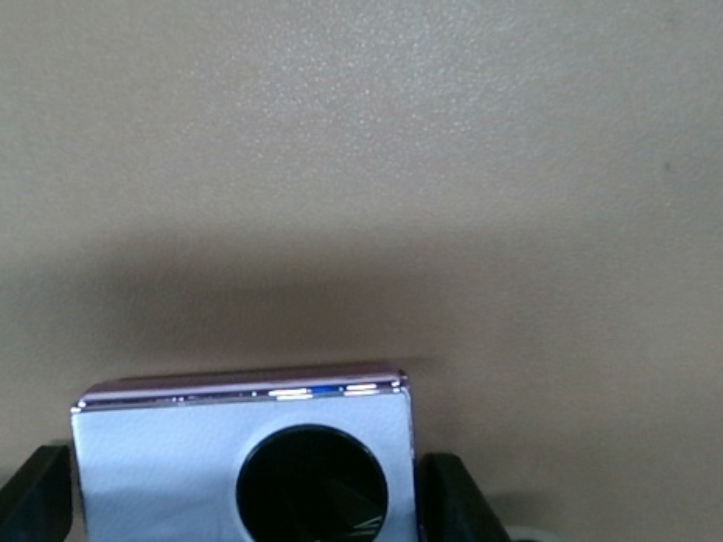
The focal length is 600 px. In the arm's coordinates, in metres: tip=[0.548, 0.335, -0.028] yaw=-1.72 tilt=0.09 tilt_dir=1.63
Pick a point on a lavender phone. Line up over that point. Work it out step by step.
Lavender phone: pixel (160, 494)
Going straight down, the gripper lands at: (250, 462)
Error right in the image ≈ -0.013 m
Error up in the image ≈ 0.011 m (measured parallel to the ground, though from here the point appears below the landing spot)
Image right, in the arm's axes = (cos(yaw), sin(yaw)) = (cos(-1.72), sin(-1.72)) = (-0.149, -0.989)
Image up, in the arm's axes = (-sin(yaw), cos(yaw)) = (0.989, -0.149)
Move = error right × image right + error up × image up = -0.013 × (-0.149, -0.989) + 0.011 × (0.989, -0.149) = (0.013, 0.011) m
Goal = tip + move = (0.548, 0.335) + (0.013, 0.011) = (0.561, 0.346) m
Distance to move = √(0.013² + 0.011²) = 0.017 m
Lined up before moving (within 0.02 m)? 0.017 < 0.02, so yes
